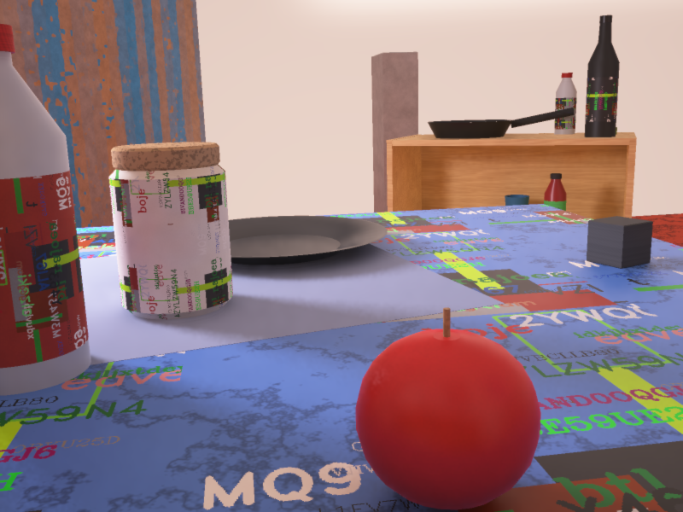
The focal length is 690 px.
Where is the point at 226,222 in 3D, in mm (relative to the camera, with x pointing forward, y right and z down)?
(490, -82, -24)

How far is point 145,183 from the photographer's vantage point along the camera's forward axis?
17.65 inches

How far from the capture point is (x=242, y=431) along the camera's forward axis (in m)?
0.308

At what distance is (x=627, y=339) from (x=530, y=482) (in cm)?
18.4

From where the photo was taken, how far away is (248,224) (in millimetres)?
772

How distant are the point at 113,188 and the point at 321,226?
0.325m

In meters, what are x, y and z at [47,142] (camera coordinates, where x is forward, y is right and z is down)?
(0.348, -0.149, -0.057)

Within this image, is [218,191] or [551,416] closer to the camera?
[551,416]

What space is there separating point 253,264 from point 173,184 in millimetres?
192

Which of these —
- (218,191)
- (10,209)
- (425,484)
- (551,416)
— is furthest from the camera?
(218,191)

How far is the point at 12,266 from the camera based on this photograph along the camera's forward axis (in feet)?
1.125

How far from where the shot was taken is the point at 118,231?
18.50 inches

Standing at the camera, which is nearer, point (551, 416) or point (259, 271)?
point (551, 416)

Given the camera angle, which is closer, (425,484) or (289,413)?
(425,484)

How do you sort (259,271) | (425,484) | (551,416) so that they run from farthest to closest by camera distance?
1. (259,271)
2. (551,416)
3. (425,484)

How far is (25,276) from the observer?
1.137 feet

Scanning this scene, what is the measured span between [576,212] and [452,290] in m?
1.679

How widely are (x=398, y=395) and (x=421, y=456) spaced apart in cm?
2.0

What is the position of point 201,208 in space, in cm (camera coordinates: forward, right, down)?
(46.3, -9.5, -3.2)

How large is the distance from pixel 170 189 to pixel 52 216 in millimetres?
106

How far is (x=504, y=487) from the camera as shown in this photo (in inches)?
8.98

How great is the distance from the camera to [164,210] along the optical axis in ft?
1.484

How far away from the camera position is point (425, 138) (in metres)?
1.951
